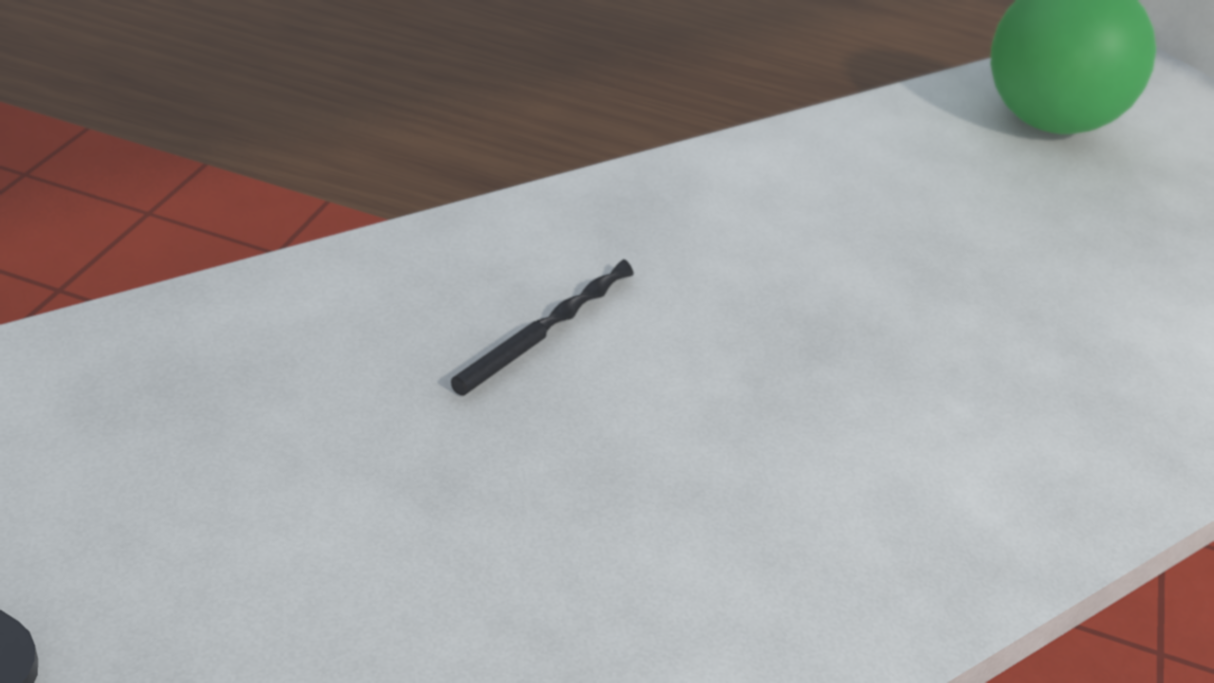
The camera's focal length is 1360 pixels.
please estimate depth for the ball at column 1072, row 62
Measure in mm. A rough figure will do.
353
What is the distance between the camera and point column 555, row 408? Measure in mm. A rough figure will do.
267
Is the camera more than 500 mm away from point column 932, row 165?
No.
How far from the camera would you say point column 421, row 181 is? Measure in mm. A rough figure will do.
340
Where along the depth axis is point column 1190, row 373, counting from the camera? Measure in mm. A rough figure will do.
302
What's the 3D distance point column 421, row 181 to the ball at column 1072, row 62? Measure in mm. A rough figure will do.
170
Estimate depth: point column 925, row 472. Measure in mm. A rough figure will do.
266
